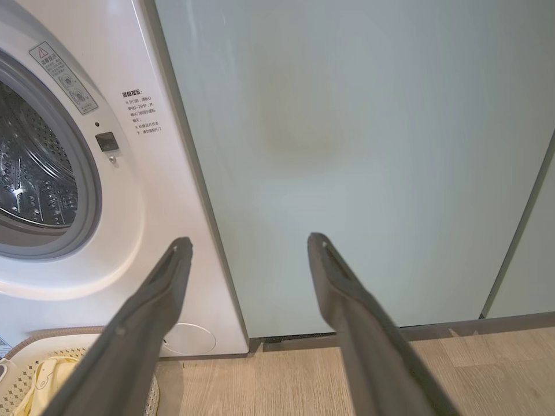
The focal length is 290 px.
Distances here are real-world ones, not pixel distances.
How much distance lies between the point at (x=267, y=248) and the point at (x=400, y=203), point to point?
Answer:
19.0 centimeters
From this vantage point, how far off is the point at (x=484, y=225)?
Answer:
42.2 centimeters
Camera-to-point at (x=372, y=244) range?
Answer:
42.4 centimeters
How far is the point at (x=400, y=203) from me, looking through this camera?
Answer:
39.0 centimeters
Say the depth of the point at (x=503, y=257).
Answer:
46.0 centimeters
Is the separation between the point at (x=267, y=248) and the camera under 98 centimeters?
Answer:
yes
